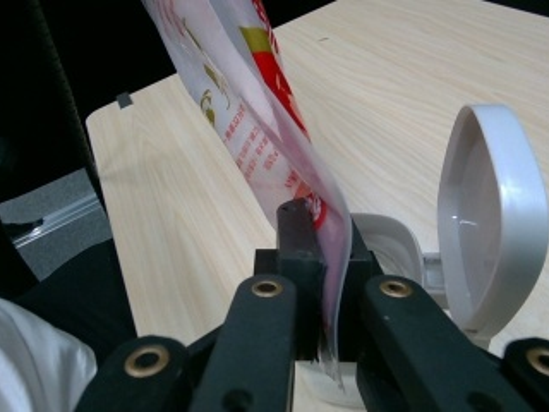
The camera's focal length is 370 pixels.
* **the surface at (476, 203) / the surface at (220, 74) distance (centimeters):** 11.9
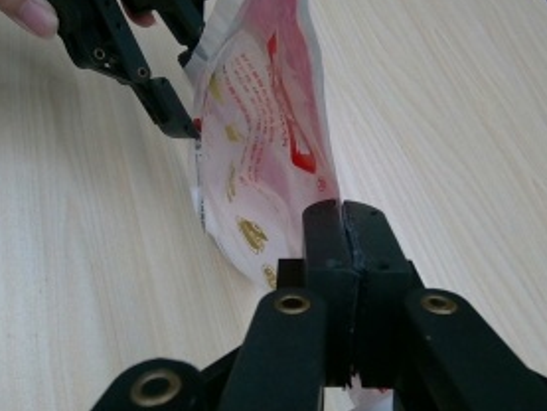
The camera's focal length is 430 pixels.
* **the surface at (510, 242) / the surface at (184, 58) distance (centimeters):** 27.5
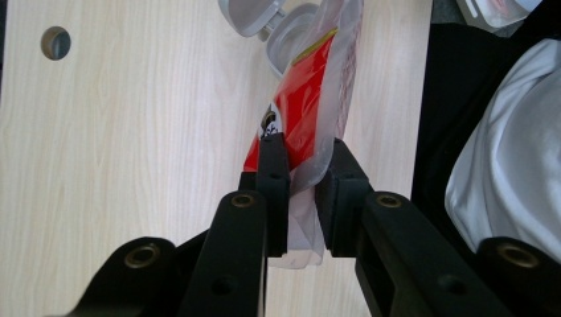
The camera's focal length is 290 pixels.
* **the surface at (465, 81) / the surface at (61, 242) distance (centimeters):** 63.4
